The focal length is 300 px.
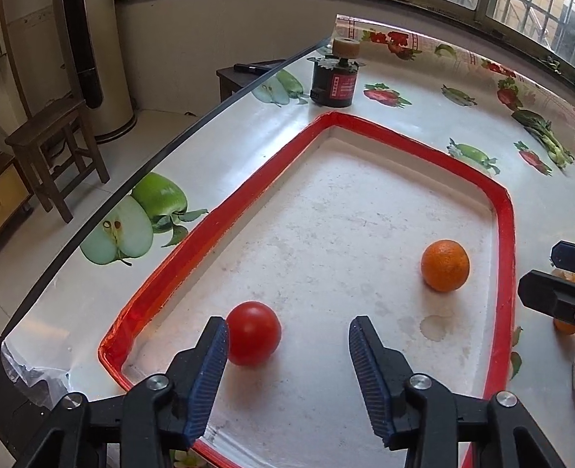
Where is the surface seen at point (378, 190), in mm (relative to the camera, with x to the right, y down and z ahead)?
(80, -39, 260)

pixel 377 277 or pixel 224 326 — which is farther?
pixel 377 277

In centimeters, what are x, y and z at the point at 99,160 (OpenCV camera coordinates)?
(-94.3, -37.8, 128.5)

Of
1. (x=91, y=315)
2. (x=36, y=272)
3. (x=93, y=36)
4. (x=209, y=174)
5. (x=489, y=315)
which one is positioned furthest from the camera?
(x=93, y=36)

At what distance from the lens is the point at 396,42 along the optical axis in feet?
1.53

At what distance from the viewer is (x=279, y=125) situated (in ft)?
1.06

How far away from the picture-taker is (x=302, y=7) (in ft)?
3.68

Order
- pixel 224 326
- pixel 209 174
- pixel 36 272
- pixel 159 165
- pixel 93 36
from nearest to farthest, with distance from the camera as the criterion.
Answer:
pixel 224 326, pixel 159 165, pixel 209 174, pixel 36 272, pixel 93 36

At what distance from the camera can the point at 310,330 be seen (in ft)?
0.57

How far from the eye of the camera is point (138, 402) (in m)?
0.06

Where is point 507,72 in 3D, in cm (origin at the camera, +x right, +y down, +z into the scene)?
(44.6, -33.4, 43.1)

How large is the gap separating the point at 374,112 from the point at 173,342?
363 millimetres

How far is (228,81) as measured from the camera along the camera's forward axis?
3.625ft

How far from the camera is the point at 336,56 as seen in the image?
1.074 ft

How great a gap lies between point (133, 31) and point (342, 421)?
209.2 cm

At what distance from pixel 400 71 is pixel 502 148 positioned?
0.880 ft

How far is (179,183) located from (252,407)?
6.99 inches

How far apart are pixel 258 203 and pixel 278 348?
0.378 ft

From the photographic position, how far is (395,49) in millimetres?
530

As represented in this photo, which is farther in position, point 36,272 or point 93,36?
point 93,36

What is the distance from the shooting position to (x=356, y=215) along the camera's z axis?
238 millimetres

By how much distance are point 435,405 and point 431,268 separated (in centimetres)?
13.4

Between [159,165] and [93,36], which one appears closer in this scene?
[159,165]
